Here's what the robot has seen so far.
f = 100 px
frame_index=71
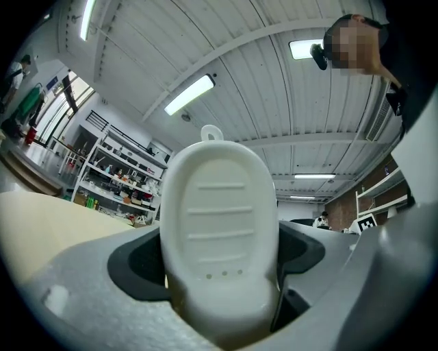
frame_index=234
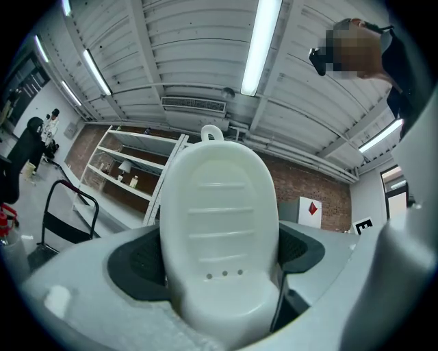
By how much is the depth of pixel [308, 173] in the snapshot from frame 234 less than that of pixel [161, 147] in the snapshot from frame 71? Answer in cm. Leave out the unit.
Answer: 305
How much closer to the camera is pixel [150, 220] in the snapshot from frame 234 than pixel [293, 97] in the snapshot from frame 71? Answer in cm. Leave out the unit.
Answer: 19
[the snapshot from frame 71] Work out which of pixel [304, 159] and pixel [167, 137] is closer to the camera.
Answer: pixel [304, 159]
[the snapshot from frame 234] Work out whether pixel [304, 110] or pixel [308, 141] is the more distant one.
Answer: pixel [308, 141]
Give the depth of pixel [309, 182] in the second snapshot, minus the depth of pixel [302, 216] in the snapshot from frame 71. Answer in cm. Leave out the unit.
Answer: -229
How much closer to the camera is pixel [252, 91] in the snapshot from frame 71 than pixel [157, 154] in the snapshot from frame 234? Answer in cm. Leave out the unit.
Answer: 63
